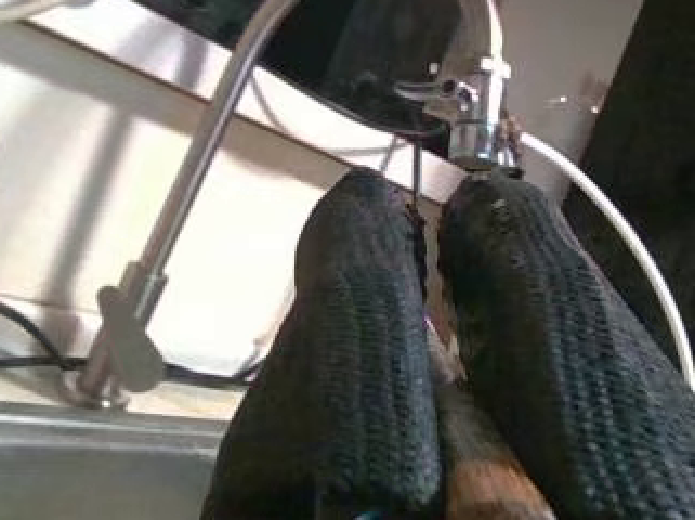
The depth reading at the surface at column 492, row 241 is eight centimetres.
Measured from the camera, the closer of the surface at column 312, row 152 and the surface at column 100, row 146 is the surface at column 100, row 146.
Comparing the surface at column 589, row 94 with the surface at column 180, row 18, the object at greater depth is the surface at column 589, row 94.
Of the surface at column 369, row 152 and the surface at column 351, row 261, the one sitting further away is the surface at column 369, row 152.
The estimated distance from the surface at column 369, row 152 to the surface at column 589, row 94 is twenty-three centimetres.
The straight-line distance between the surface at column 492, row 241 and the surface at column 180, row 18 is sixty-two centimetres.
